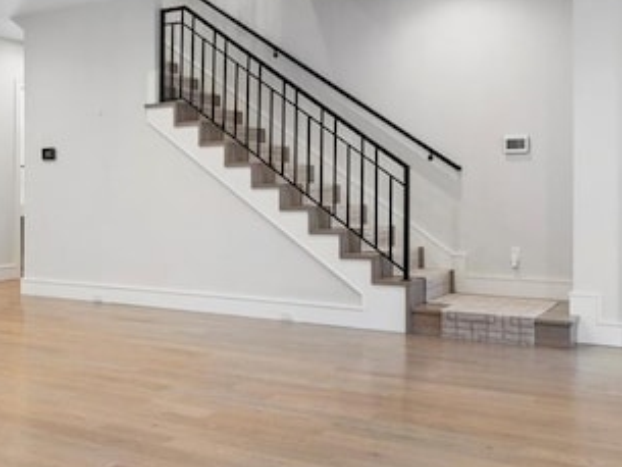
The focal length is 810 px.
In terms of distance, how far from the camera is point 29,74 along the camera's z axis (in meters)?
8.09

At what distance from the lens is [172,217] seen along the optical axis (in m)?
7.48

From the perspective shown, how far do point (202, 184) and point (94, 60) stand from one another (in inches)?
69.9

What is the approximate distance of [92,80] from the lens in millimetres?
7777

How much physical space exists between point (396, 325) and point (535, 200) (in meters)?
1.70

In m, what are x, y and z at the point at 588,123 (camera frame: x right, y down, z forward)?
(1.93, -0.79, 6.04)

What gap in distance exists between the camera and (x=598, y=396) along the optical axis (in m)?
4.61

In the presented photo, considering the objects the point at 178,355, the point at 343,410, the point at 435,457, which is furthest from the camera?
the point at 178,355

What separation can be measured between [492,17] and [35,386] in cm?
502

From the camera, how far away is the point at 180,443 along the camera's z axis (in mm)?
3495

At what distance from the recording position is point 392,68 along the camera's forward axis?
762cm

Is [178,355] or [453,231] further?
[453,231]

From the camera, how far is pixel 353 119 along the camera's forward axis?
778 centimetres

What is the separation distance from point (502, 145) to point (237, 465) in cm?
477

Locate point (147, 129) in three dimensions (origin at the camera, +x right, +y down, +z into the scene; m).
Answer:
(-1.55, -0.99, 7.53)

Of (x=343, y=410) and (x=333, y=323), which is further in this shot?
(x=333, y=323)

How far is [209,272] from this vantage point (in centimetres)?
734

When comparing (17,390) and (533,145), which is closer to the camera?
(17,390)

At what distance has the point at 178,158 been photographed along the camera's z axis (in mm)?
7418

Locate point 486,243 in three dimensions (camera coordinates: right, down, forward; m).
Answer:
(1.49, 0.07, 7.38)

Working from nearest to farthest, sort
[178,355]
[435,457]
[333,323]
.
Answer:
[435,457] → [178,355] → [333,323]

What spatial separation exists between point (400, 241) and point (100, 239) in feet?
9.44

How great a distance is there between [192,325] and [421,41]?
330 cm
